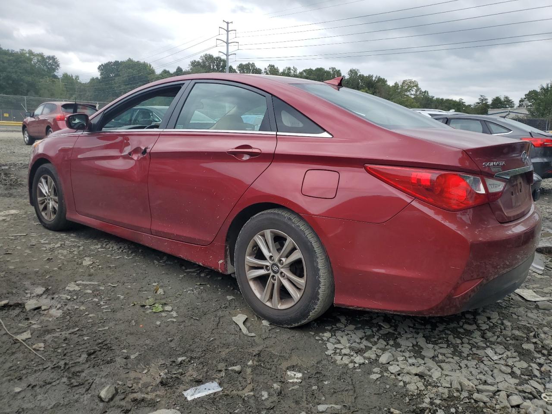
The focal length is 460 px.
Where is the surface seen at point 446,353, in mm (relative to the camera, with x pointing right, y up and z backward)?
(955, -824, -2570)

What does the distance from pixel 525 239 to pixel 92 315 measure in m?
2.61

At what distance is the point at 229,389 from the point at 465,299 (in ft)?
4.08

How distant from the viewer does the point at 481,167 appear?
2248 millimetres

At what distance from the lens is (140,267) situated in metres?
3.84

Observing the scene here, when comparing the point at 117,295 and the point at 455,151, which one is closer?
the point at 455,151

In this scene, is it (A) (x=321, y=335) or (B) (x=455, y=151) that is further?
(A) (x=321, y=335)

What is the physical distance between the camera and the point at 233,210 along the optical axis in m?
2.97

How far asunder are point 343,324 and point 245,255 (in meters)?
0.76

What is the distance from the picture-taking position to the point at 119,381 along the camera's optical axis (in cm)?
220

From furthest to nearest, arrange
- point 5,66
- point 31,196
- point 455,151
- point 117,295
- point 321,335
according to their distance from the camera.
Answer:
point 5,66 > point 31,196 > point 117,295 > point 321,335 > point 455,151

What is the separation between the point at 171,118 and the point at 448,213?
224 centimetres

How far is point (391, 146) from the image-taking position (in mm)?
2381

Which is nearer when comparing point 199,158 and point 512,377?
point 512,377

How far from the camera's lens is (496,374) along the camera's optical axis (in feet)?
7.79

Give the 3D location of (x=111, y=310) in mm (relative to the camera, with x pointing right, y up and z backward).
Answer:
(-1074, -676, -2998)

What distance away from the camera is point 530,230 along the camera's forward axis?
100 inches

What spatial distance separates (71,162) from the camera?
14.3 feet

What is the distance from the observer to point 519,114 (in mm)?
53500

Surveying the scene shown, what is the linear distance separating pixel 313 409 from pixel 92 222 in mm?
2924

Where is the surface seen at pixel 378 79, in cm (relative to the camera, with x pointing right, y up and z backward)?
(1788, 2216, -7962)

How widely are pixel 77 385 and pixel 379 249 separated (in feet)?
5.27

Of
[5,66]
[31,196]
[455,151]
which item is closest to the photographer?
[455,151]
